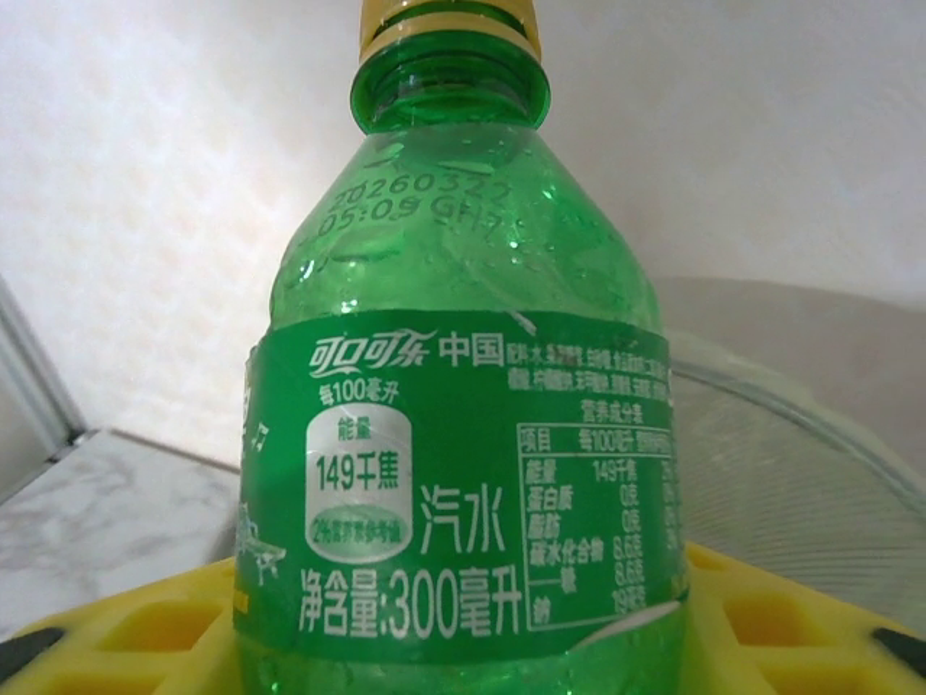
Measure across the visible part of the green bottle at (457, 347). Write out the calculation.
Real size ≈ 5.4 cm
Edge pixels: (256, 347), (666, 347)
Size in pixels = 666 − 256 = 410 px
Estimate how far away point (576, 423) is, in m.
0.063
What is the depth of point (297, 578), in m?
0.060
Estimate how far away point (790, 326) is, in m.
0.312
